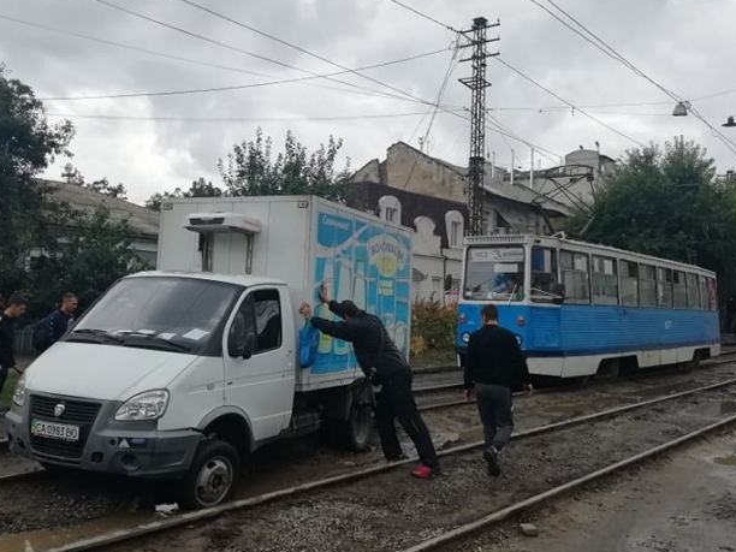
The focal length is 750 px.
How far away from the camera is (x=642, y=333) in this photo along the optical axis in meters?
19.3

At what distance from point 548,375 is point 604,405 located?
60.9 inches

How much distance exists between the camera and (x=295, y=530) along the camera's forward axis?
6013mm

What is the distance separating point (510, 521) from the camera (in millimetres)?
6638

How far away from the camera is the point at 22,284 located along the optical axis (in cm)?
1781

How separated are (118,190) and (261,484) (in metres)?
42.8

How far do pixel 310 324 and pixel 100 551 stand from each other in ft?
10.1

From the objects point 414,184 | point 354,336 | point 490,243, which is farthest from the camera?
point 414,184

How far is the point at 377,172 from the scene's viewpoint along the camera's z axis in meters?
42.3

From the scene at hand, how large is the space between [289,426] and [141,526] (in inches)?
80.8

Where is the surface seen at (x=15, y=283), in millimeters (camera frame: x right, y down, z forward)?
(-8423, 170, 17835)

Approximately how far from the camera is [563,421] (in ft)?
39.8

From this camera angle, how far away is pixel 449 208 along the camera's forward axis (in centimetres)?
3481

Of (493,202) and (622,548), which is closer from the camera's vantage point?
(622,548)

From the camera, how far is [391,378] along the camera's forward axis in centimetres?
796

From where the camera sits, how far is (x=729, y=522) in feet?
23.0

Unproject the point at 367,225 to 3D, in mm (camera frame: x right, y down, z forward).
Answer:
(-9, -619, 9183)

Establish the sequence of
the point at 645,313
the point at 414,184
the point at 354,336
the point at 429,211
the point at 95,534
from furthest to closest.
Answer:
the point at 414,184 → the point at 429,211 → the point at 645,313 → the point at 354,336 → the point at 95,534

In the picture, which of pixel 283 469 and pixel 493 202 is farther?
pixel 493 202

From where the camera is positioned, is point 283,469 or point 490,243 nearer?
point 283,469

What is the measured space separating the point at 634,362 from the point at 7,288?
15598mm

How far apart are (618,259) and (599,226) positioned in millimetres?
18303

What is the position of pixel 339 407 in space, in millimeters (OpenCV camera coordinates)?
(-330, 1522, 8801)
